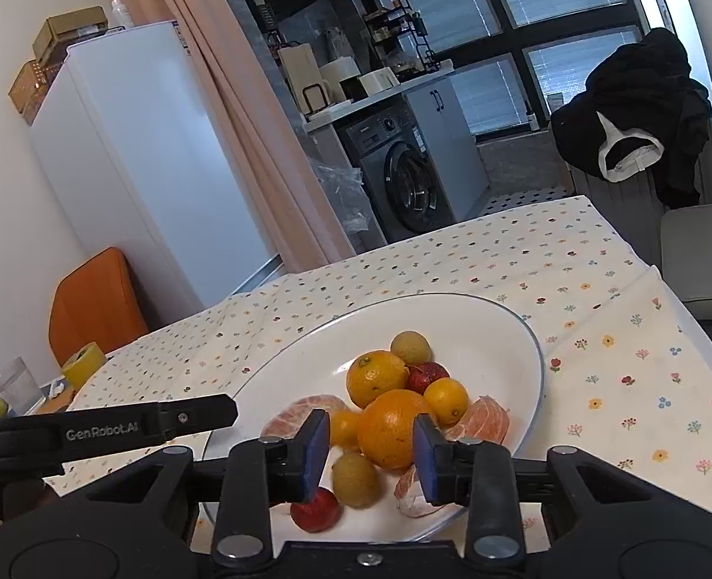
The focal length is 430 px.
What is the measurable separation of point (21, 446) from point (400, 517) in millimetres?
166

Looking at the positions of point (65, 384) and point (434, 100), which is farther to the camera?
point (434, 100)

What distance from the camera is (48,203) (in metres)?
1.227

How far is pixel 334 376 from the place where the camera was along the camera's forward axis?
1.007ft

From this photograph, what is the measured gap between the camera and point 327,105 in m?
1.742

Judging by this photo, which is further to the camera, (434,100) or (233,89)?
(434,100)

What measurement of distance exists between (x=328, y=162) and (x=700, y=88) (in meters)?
1.327

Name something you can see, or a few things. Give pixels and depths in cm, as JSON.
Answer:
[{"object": "large orange", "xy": [389, 428], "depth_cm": 20.1}]

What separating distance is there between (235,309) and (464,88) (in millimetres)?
2541

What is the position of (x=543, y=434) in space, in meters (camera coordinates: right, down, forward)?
(0.096, 0.073, 0.199)

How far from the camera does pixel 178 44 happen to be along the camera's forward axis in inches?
43.30

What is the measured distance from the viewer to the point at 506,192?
266.2 centimetres

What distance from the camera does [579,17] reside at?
1873mm

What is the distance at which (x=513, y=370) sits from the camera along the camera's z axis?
22.0 centimetres

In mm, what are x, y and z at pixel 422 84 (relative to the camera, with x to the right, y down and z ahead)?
(344, -1106, 2142)

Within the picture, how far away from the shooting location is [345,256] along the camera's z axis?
1.462 m

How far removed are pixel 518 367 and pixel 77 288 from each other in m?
1.406

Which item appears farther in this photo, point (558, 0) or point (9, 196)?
point (558, 0)
